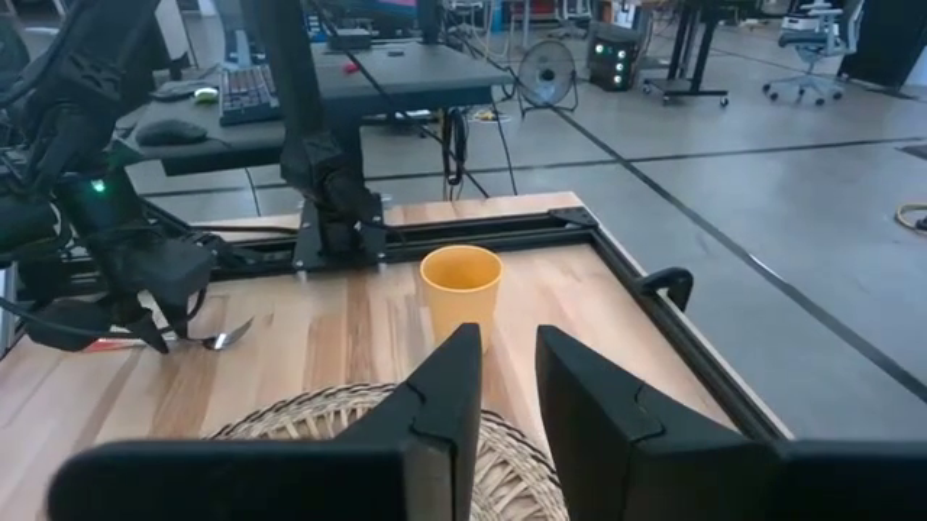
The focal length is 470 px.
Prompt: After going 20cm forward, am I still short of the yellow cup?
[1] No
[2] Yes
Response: [2]

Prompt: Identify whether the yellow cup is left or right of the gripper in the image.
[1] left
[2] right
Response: [1]

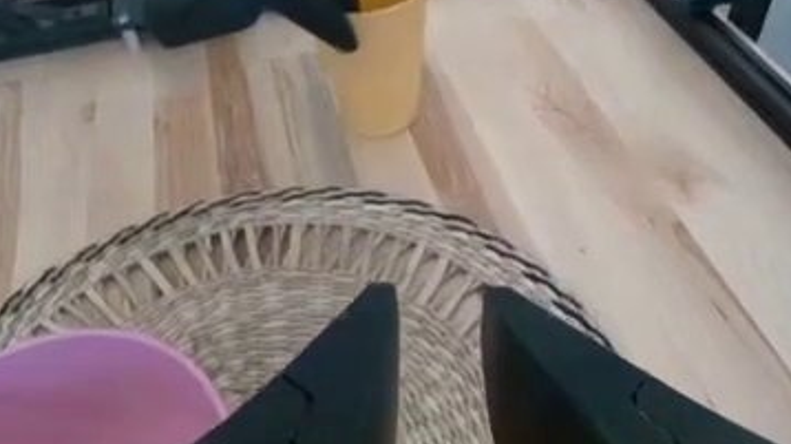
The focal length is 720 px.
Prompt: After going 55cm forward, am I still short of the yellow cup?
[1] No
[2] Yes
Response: [1]

